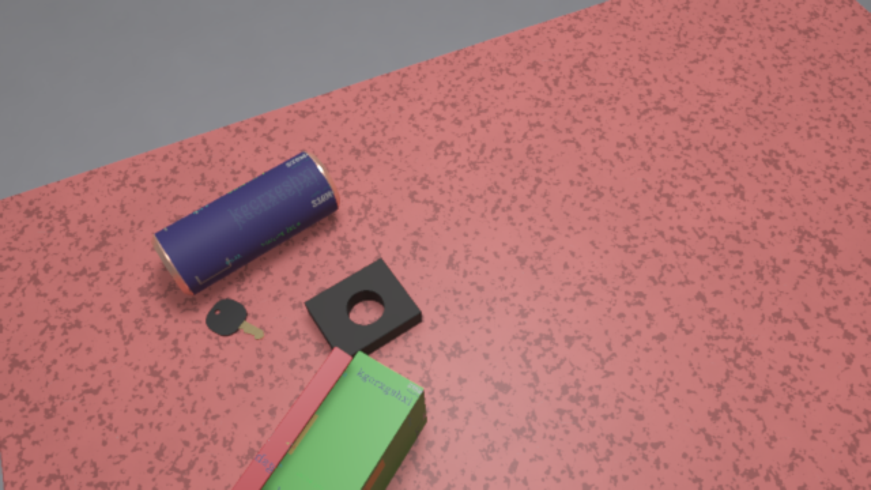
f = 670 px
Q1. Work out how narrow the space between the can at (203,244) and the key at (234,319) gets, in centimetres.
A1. 1.3 cm

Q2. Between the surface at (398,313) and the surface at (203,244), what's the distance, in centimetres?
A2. 14.6 cm

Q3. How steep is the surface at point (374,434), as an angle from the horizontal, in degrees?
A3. 0°

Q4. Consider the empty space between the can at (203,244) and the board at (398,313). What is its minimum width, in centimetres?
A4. 5.3 cm

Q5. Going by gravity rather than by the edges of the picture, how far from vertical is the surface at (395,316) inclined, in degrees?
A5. 89°

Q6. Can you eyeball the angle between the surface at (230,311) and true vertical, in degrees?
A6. 90°

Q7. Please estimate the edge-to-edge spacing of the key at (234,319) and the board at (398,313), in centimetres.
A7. 3.5 cm

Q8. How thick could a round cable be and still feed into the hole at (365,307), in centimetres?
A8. 2.7 cm

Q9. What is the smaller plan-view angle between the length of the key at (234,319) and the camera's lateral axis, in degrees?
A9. 29°

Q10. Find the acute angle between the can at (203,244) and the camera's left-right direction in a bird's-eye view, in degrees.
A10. 37°

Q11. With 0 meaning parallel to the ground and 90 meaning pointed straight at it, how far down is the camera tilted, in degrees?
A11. 59°

